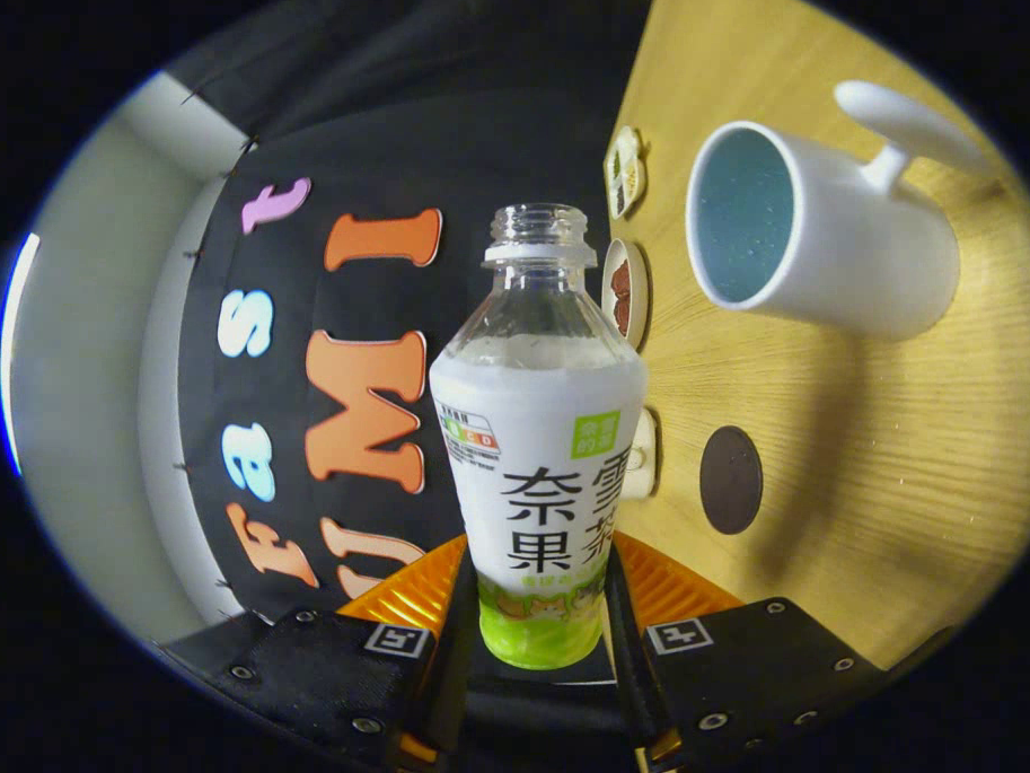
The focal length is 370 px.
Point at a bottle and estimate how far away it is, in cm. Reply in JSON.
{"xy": [537, 370], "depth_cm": 7.8}
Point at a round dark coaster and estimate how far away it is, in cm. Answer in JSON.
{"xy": [728, 458], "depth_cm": 23.5}
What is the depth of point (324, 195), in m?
0.752
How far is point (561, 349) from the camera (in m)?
0.082
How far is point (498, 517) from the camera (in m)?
0.093
